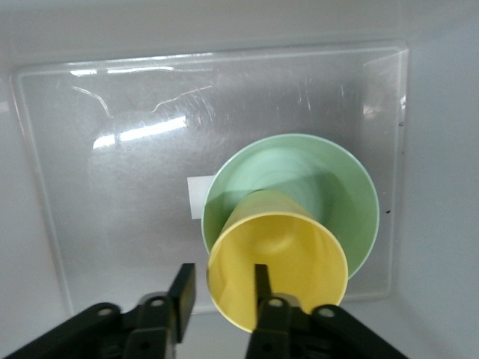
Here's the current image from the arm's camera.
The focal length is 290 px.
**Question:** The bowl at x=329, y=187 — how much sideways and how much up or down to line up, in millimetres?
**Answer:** 80 mm right, 52 mm up.

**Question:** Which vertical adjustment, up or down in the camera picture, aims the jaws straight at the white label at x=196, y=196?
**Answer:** Up.

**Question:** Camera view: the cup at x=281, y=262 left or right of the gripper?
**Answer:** Right.

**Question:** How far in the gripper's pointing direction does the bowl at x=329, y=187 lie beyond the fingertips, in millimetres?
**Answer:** Approx. 72 mm.

